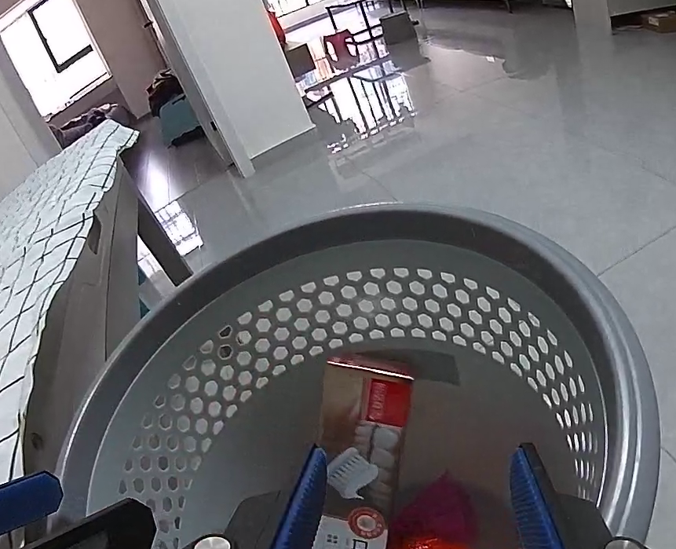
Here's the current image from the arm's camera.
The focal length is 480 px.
### In this photo, does the surface at (418, 441) lie less than 12 centimeters from the point the shot was taken from? Reply YES or NO.
NO.

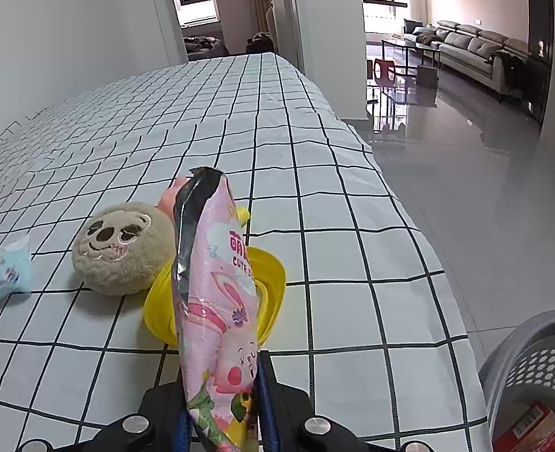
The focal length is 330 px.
### In this photo, does the surface at (110, 355) lie less than 30 centimeters from the point the shot was taken from? Reply YES or NO.
YES.

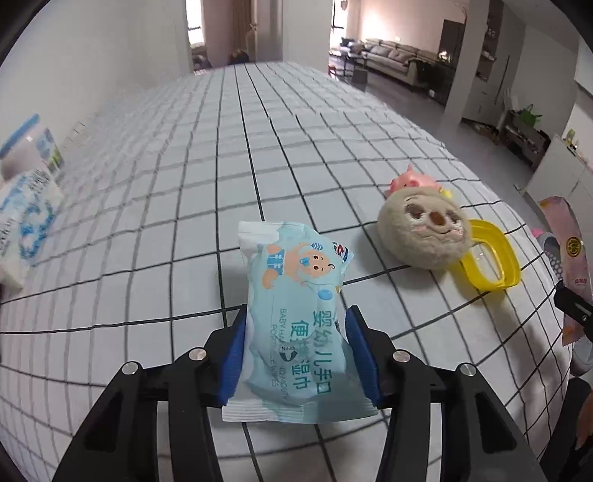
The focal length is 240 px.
### In this photo, does the surface at (202, 69) lie less than 570 centimeters from the point the shot was taken from? Reply YES or NO.
YES.

